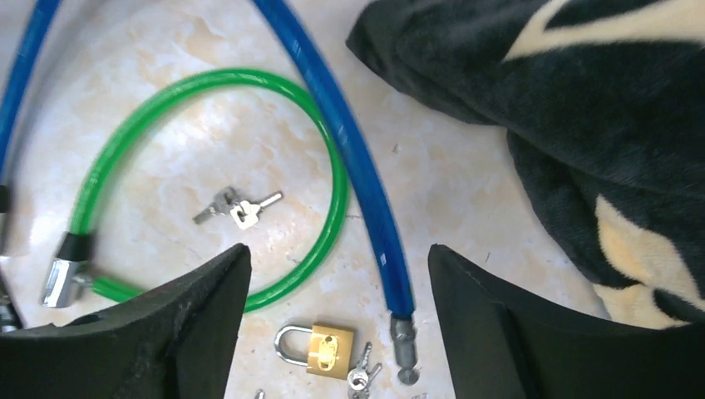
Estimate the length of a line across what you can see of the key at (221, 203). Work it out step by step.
True size ≈ 3.9 cm
Edges: (201, 224), (235, 190)
Size in pixels = sqrt((235 - 201)^2 + (224 - 190)^2) = 48 px
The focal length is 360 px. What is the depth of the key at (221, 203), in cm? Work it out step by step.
Depth = focal length * true size / size in pixels = 360 * 3.9 / 48 = 29.2 cm
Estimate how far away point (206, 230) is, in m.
0.28
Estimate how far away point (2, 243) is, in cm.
29.9
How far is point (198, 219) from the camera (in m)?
0.28
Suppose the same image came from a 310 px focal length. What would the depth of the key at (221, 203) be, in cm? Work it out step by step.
Depth = focal length * true size / size in pixels = 310 * 3.9 / 48 = 25.2 cm
